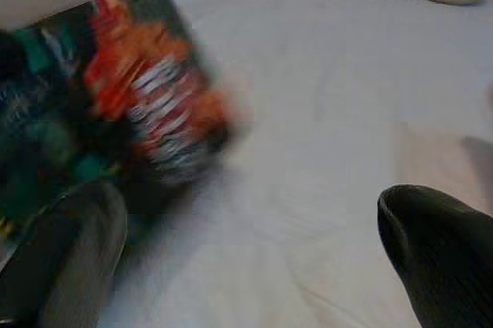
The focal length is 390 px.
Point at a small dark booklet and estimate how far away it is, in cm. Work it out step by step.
Pixel: (117, 100)
Edges: (26, 53), (155, 219)
Size in the image = √((155 − 26)² + (219 − 53)²) = 210 px
Actual size ≈ 12.6 cm
Distance = focal length × actual size ÷ size in the image = 390 × 12.6 ÷ 210 = 23.4 cm
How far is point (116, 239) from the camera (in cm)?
9.6
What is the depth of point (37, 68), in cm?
20.7
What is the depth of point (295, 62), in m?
0.577
